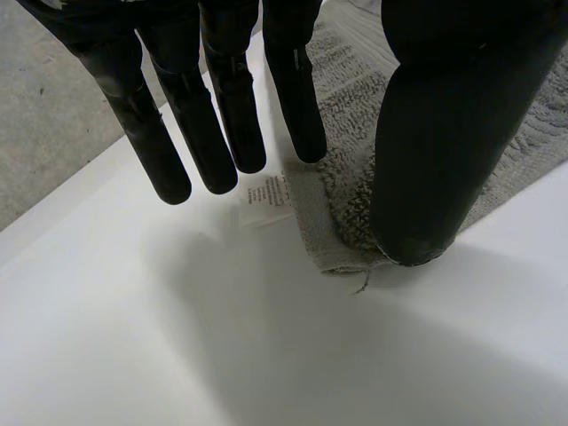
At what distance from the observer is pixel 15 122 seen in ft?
1.404

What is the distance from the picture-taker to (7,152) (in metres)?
0.430

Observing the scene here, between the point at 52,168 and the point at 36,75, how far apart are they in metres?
0.115

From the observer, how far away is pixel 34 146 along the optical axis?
445mm

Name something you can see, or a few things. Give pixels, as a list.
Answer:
- small white label (264, 198)

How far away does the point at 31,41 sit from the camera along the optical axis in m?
0.421

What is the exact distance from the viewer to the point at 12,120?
1.399 feet

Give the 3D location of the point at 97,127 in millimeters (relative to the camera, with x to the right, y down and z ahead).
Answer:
(-262, -124, 483)

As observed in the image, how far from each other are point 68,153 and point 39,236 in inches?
7.33

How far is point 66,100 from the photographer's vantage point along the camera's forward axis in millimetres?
455

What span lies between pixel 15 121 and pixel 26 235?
0.170 metres

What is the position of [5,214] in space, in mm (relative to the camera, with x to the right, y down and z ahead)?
(-357, -2, 442)

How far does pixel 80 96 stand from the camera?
1.520ft

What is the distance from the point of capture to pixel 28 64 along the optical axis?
424 millimetres
